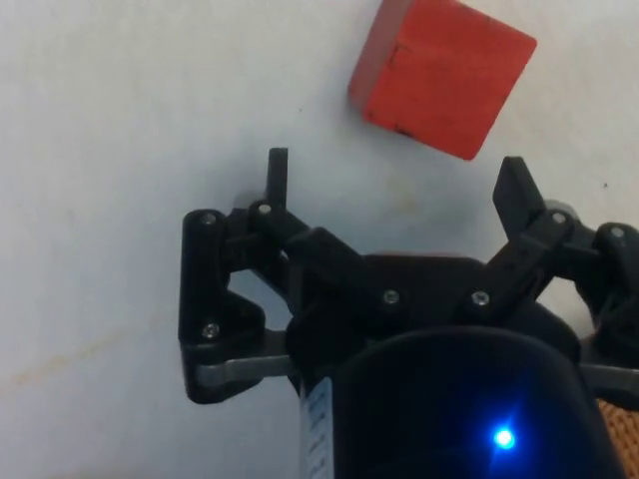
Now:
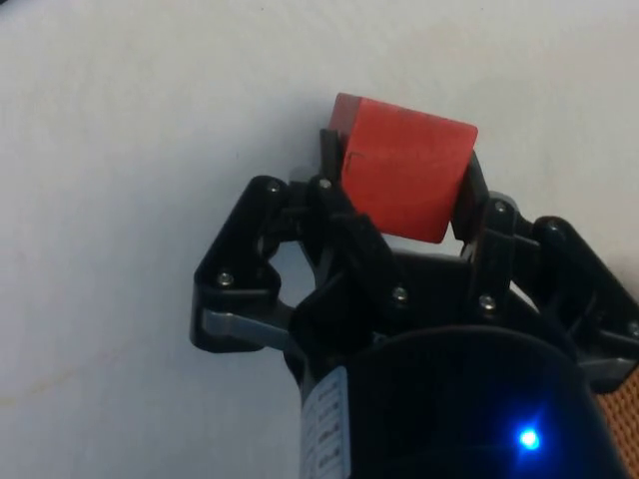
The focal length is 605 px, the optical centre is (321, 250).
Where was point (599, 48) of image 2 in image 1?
out of view
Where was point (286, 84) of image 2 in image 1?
[357, 25]
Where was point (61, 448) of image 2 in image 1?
[116, 404]
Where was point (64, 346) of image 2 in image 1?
[116, 305]
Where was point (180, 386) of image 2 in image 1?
hidden
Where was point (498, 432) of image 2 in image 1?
on the gripper
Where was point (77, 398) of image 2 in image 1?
[131, 357]
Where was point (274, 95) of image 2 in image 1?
[343, 38]
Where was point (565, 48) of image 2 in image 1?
out of view
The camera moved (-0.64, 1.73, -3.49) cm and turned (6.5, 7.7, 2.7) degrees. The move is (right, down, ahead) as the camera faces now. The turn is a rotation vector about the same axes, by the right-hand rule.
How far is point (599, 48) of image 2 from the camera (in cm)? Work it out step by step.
In image 1: out of view, so can't triangulate
Depth by eye ~ 32.8 cm
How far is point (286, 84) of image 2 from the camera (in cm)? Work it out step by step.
In image 1: (357, 25)
Lens distortion: small
Corrected for the turn = (357, 25) rotated by (-6.5, -7.7, -2.7) degrees = (267, 100)
Shift in x = 267 - 286 = -19 px
Pixels from centre = 267 - 321 = -54 px
Depth = (focal length * move right - pixels from centre * move ahead) / shift = (605 * (-0.64) - (-54) * (-3.49)) / (-19) = (-387.2 - 188.46) / (-19) = -575.66 / (-19) = 30.3 cm
